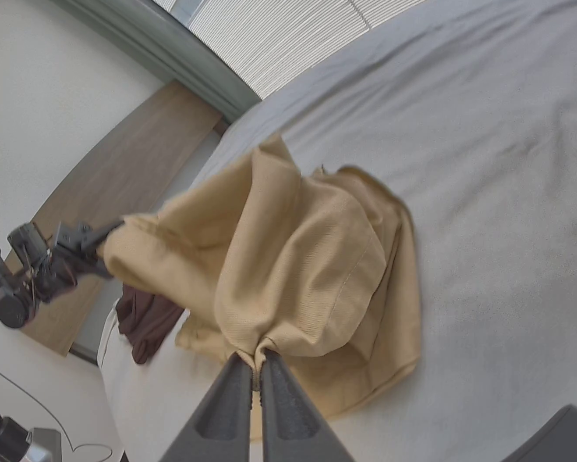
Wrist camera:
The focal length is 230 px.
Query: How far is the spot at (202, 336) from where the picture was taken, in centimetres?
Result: It's roughly 21.7 centimetres from the lens.
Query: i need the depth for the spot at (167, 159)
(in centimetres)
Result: 101.0 centimetres or so.
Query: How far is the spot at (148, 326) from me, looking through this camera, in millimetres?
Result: It's about 368 millimetres away.
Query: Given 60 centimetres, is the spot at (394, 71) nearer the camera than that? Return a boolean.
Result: true
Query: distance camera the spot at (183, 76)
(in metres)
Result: 1.076 metres or so.
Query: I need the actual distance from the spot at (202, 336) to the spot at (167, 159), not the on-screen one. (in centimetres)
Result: The distance is about 105.6 centimetres.
